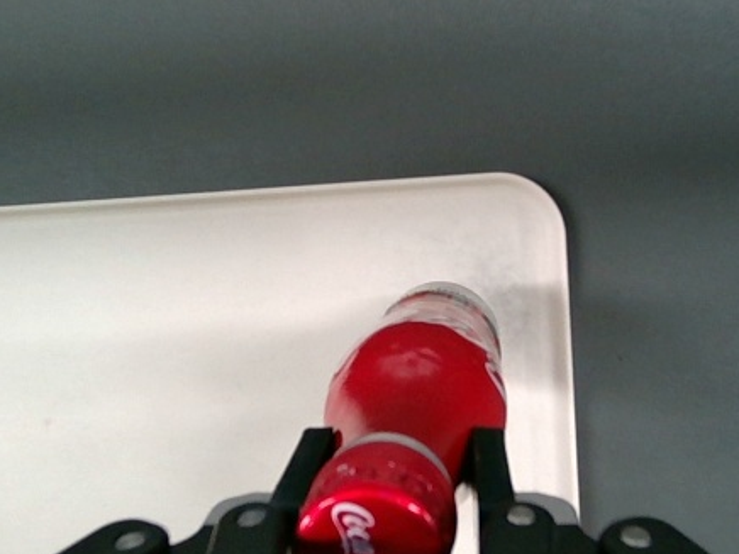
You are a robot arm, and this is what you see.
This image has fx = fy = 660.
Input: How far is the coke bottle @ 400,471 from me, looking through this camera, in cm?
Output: about 12.1 cm
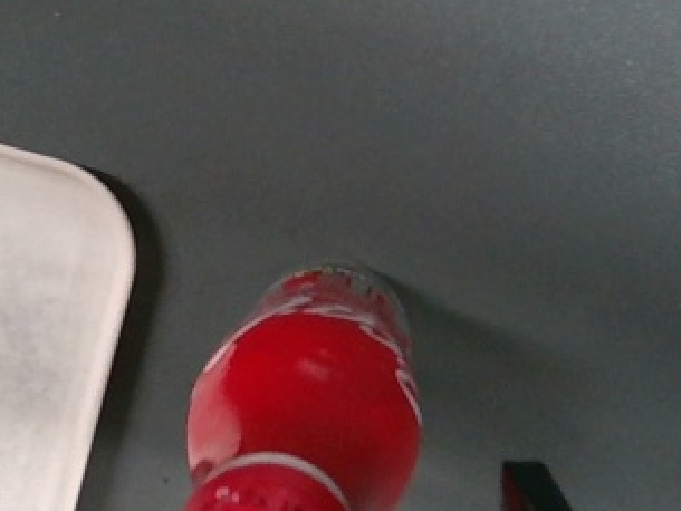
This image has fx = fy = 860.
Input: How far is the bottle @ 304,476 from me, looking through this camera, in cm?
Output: about 13.7 cm
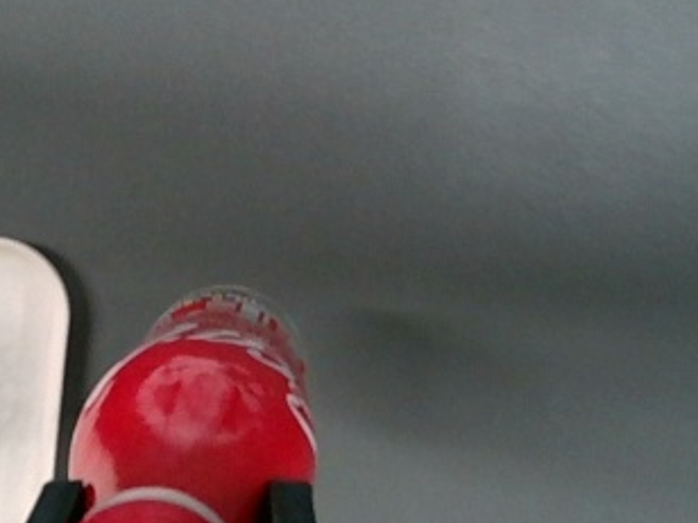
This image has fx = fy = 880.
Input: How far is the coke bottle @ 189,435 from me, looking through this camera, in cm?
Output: about 14.8 cm
